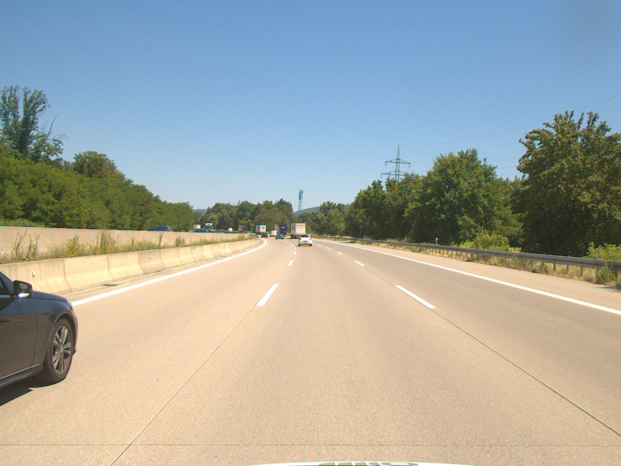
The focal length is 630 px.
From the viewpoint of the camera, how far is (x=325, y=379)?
668 cm

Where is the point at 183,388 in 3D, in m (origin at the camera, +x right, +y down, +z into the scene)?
(-1.27, 1.49, 6.35)

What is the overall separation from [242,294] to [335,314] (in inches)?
178

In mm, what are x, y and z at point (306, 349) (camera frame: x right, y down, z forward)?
(-54, 1483, 8389)

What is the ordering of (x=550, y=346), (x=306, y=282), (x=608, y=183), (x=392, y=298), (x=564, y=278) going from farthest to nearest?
(x=608, y=183) > (x=564, y=278) > (x=306, y=282) > (x=392, y=298) > (x=550, y=346)

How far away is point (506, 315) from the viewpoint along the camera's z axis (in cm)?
1200

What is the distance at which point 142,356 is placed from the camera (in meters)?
7.96

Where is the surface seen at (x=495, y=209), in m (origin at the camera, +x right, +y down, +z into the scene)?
(19.61, -2.38, 65.74)

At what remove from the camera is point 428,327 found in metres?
10.4

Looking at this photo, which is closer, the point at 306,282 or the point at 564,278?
the point at 306,282

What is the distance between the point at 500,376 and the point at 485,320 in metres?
4.65

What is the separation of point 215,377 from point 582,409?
3654 mm

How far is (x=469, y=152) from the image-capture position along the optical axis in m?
69.3

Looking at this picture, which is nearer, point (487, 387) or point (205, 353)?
point (487, 387)

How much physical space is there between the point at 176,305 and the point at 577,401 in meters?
9.57

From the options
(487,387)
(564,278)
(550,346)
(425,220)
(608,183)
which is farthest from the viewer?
(425,220)

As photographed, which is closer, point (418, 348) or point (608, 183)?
point (418, 348)

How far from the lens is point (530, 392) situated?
20.0 feet

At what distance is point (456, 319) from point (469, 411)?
6.14 meters

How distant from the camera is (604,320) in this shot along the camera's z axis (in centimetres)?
1119

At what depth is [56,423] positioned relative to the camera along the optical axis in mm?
5218

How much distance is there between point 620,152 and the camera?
113 feet

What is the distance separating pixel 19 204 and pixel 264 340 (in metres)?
72.1
